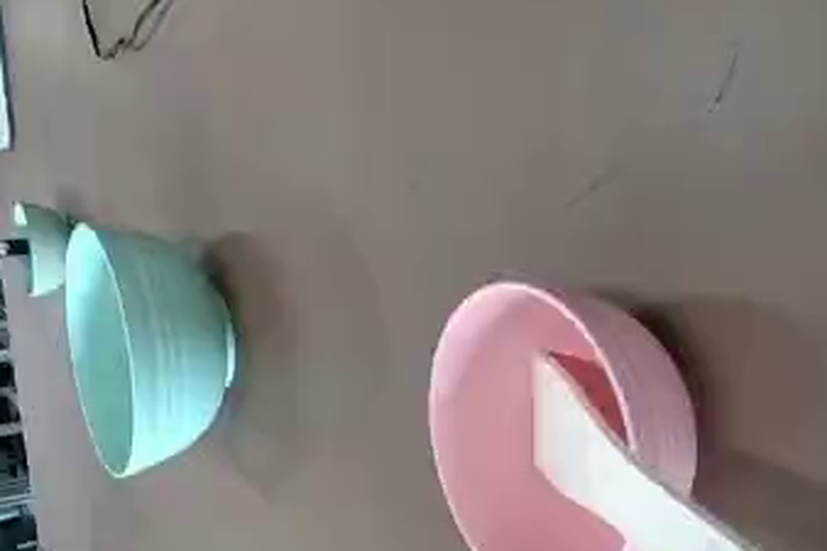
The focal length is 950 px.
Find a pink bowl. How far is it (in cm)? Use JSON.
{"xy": [541, 544], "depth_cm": 37.6}
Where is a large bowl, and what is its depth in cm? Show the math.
Position in the image: (150, 324)
Edge pixels: (150, 238), (150, 466)
Size in the image = 466 - 238 = 228 px
True size ~ 16.8 cm
Depth = focal length * true size / size in the image = 950 * 16.8 / 228 = 70.0 cm
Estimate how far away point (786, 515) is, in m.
0.317
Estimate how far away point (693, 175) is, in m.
0.330
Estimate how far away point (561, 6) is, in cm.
37.3
